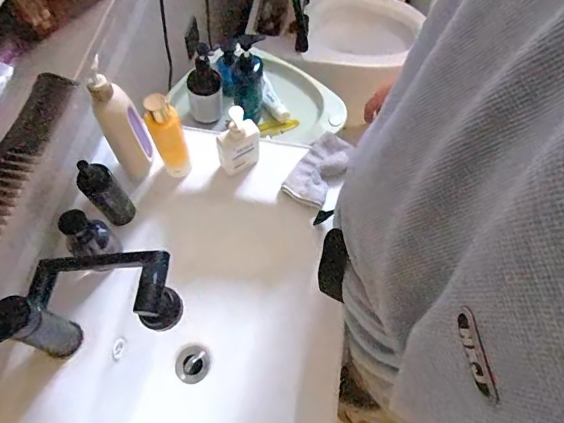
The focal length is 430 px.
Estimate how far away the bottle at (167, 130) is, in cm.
68.1
